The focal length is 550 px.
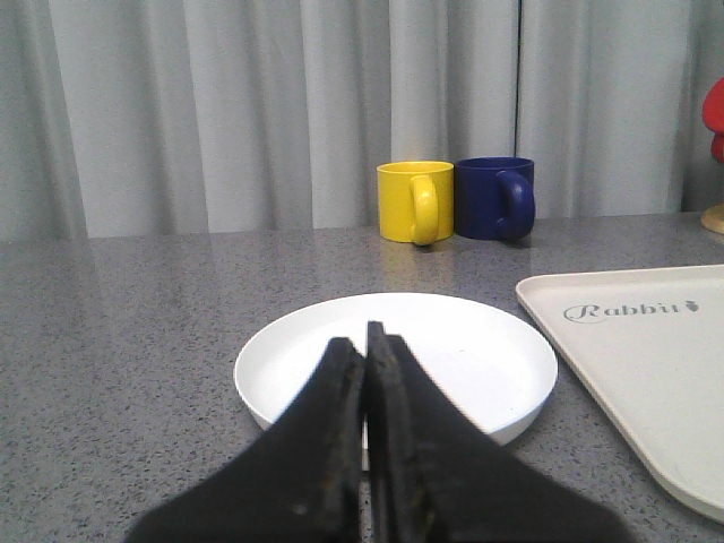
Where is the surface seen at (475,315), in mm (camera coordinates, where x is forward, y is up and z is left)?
(388, -48, -79)

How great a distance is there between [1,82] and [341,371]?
752mm

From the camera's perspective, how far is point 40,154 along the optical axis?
2.370ft

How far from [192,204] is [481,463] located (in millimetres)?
710

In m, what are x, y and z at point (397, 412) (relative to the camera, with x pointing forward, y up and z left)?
(0.087, -0.026, -0.005)

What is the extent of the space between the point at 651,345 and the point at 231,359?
0.905 ft

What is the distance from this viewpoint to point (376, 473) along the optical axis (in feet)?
0.345

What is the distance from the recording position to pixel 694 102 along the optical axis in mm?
668

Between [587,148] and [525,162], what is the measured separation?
108mm

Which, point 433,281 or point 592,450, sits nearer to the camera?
point 592,450

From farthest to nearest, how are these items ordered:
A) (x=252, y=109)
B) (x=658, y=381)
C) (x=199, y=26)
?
(x=252, y=109), (x=199, y=26), (x=658, y=381)

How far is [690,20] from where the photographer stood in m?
0.625

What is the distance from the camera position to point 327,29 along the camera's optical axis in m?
0.650

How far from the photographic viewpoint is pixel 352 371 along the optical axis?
107 mm

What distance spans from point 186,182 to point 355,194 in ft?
0.733

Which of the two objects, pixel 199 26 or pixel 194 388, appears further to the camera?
pixel 199 26

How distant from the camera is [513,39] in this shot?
64.8 centimetres

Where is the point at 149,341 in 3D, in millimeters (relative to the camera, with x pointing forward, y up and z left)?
(412, -70, 158)

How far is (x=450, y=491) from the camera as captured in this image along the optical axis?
6.3 centimetres

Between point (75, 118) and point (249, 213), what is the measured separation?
233mm

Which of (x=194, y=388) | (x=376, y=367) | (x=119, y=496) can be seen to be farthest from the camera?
(x=194, y=388)

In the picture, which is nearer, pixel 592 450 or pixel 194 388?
pixel 592 450

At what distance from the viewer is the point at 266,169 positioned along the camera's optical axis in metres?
0.721
